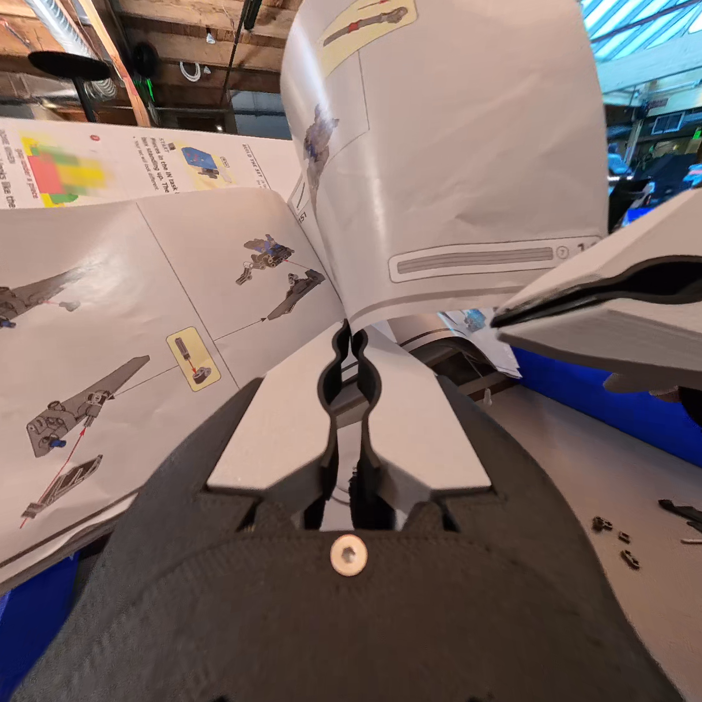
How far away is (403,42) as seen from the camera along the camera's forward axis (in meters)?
0.102

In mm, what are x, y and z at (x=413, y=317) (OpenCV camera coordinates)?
(46, -25, 216)

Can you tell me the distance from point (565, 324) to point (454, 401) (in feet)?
0.115

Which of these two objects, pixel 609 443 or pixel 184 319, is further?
pixel 609 443

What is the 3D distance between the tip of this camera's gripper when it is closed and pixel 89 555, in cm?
37.5

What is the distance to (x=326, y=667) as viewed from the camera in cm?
3.8

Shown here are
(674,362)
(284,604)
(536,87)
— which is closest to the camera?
(284,604)

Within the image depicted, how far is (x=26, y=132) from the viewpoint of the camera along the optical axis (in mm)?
219

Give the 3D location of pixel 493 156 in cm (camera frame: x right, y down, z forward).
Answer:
(4.7, -6.5, 9.8)

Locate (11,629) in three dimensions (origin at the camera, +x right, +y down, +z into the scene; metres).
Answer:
(-0.205, 0.168, 0.178)

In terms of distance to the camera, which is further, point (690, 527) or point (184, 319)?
point (690, 527)

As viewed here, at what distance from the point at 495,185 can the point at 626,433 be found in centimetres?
49.0

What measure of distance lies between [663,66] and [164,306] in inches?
305.72

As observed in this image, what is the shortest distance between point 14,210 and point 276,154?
230mm

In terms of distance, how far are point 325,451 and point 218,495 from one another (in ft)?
0.081

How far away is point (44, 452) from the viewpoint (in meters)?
0.147

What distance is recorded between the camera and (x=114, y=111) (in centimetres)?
493.6

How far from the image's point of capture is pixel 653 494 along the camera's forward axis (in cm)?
33.0

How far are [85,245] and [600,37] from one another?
7594 mm

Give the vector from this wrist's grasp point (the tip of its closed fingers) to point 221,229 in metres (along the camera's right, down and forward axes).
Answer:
(-0.097, -0.075, 0.069)

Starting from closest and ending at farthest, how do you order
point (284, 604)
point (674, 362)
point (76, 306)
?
point (284, 604) → point (674, 362) → point (76, 306)

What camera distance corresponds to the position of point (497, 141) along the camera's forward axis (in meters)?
0.098

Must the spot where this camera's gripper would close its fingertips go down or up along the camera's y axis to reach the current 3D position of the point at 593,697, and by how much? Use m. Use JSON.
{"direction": "down", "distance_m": 0.058}

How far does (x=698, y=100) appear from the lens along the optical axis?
15.308 ft

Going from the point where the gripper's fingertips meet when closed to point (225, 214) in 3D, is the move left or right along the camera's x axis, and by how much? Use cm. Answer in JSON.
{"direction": "left", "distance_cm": 9.8}

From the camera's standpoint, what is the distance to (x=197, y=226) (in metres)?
0.215

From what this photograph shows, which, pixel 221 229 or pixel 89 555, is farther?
pixel 89 555
